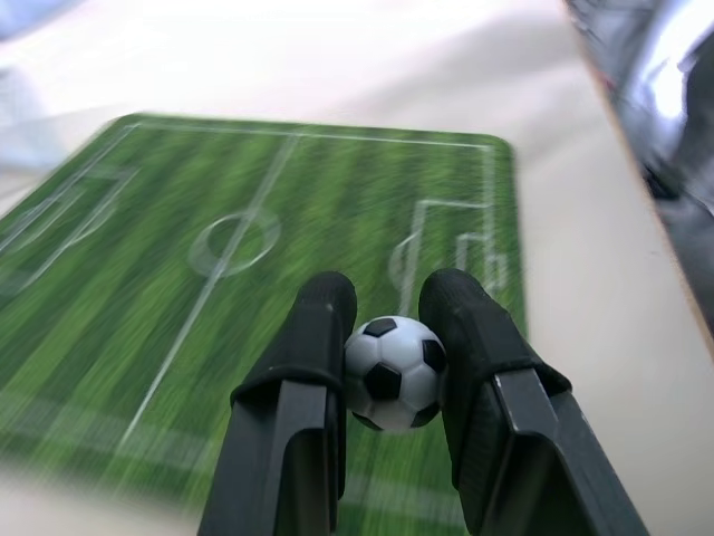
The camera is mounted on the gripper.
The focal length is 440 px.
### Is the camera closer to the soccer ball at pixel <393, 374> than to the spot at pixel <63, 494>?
yes

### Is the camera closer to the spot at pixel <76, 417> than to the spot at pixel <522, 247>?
yes

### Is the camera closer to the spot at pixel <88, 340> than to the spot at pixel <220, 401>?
no

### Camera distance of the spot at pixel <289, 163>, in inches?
~9.1 inches

